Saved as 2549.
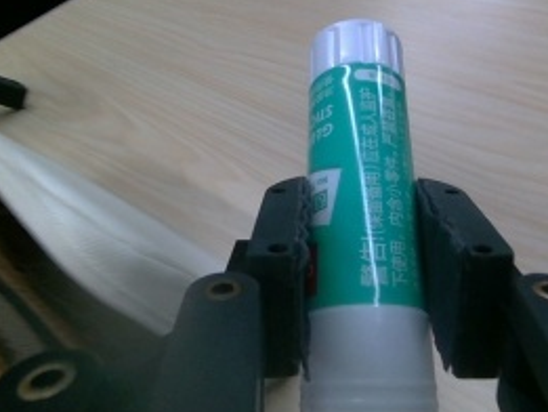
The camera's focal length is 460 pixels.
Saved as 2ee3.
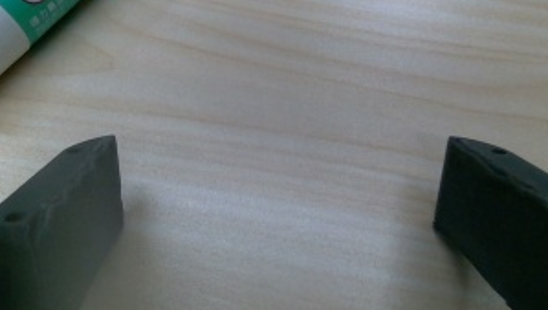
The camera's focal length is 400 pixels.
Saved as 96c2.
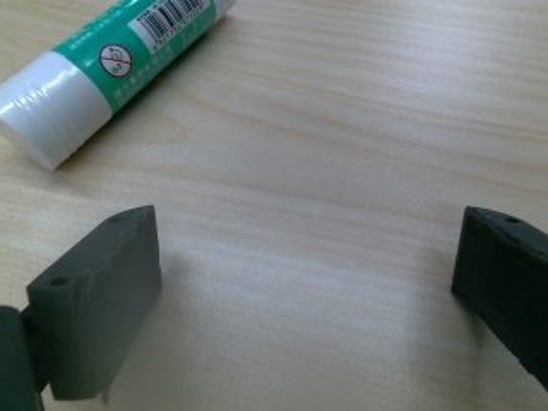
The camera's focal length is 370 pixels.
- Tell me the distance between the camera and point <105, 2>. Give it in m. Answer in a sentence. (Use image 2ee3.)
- It's roughly 0.131m from the lens.
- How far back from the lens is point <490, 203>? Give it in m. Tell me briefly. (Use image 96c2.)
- 0.114m or so.
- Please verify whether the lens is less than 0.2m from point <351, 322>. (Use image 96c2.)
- Yes.
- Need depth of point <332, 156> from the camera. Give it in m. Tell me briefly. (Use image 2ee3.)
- Roughly 0.112m.
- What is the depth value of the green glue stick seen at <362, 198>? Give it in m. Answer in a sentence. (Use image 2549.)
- Its depth is about 0.093m.
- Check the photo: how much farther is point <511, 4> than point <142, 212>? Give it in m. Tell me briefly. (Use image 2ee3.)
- By about 0.040m.
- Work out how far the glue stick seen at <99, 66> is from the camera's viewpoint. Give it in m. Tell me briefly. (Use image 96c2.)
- Somewhere near 0.111m.
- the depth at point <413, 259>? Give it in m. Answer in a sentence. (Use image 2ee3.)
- I'd say 0.101m.
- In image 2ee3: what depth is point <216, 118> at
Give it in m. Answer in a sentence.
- It's 0.115m away.
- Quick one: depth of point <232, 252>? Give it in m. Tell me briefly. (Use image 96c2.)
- 0.106m, roughly.
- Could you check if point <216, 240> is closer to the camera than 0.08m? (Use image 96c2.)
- No.
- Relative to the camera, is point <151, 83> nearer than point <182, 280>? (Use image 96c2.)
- No.
